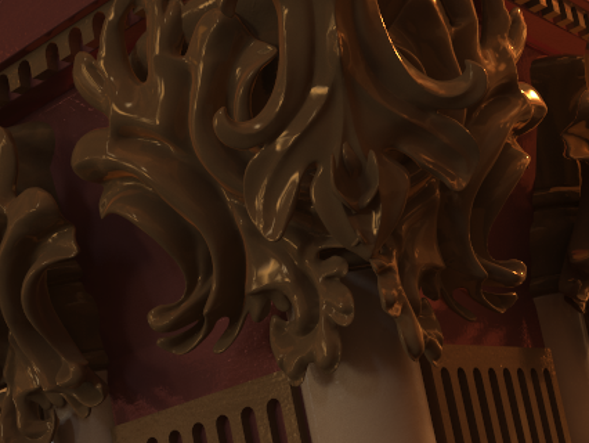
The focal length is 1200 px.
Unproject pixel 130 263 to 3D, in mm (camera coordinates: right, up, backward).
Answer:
(-105, -28, -777)

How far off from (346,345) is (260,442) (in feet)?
0.29

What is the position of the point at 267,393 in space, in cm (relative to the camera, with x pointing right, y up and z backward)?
(-1, -10, -72)

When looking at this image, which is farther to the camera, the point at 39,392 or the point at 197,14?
the point at 39,392

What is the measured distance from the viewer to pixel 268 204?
2.15 feet

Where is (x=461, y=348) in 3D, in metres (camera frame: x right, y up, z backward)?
(0.11, -0.08, -0.76)

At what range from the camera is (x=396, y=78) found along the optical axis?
2.13 feet

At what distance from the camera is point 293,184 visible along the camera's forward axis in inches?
25.5

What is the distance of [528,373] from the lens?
0.83 m

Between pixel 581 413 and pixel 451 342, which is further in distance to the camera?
pixel 581 413

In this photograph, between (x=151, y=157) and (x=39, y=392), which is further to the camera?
(x=39, y=392)

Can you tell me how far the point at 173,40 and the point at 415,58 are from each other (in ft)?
0.43

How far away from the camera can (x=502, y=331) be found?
833 mm

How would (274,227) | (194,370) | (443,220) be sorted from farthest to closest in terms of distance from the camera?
(194,370) > (443,220) > (274,227)

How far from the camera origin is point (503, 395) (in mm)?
788

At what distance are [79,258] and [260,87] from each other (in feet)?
0.65

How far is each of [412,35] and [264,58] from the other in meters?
0.09

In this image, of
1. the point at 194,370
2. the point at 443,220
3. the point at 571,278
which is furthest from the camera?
the point at 571,278

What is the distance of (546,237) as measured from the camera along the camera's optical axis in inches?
34.7

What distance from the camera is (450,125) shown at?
2.19ft

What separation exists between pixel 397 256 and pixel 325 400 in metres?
0.09

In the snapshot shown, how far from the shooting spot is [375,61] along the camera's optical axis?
0.65 metres

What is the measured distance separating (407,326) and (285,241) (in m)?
0.08
